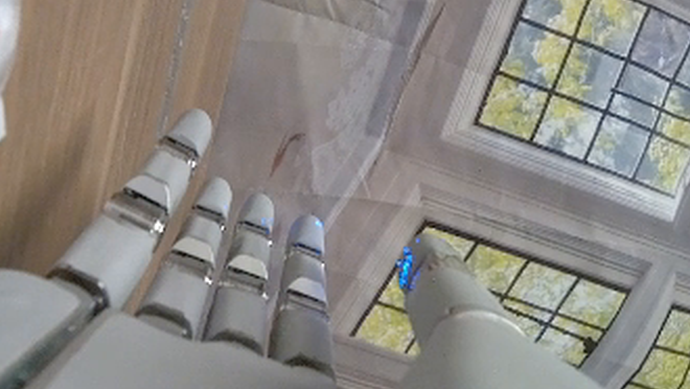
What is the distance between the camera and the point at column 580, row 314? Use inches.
25.0 inches
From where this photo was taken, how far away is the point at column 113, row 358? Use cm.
6.3 centimetres
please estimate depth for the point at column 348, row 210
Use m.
0.563 metres
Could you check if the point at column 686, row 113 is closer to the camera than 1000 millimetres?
yes
